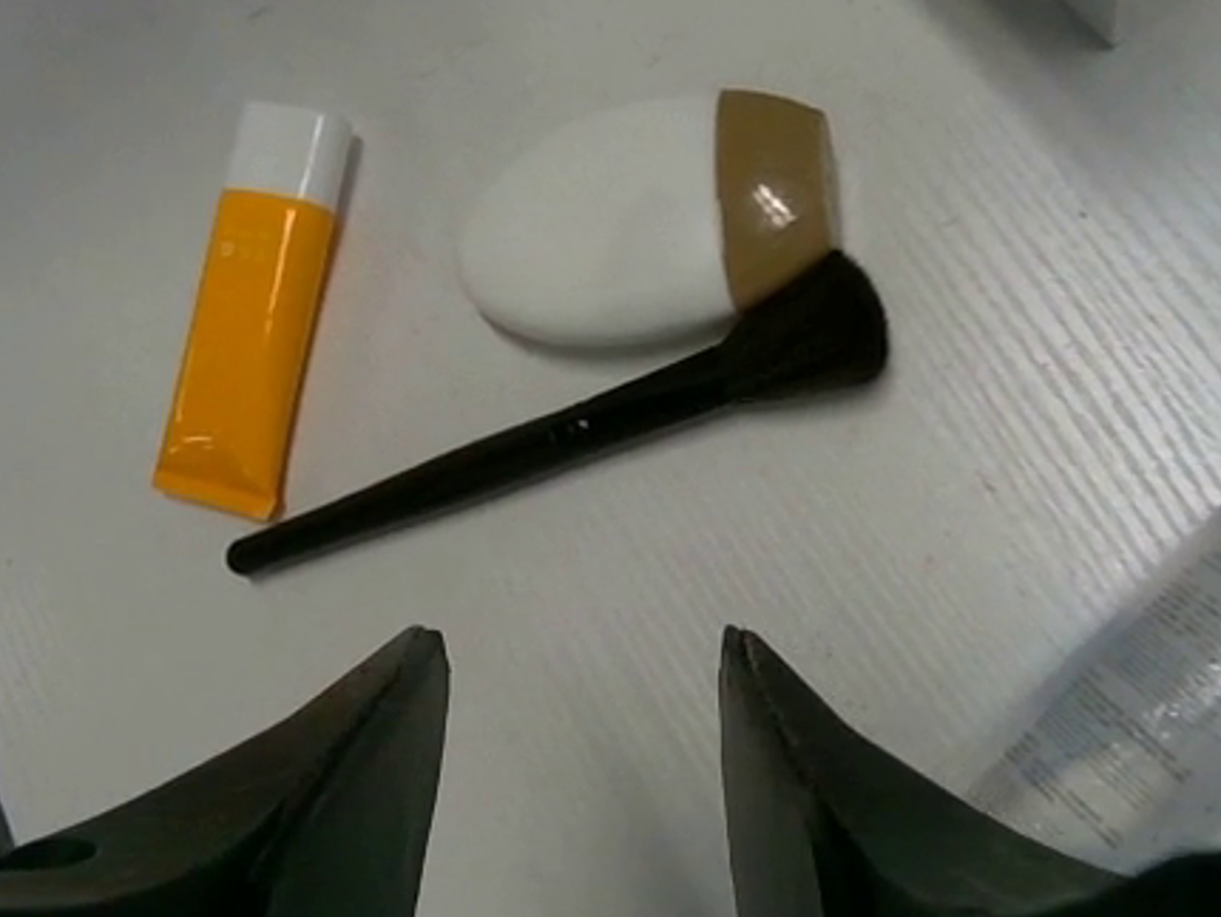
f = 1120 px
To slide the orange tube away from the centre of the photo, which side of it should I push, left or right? right
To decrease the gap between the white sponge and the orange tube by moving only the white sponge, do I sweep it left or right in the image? left
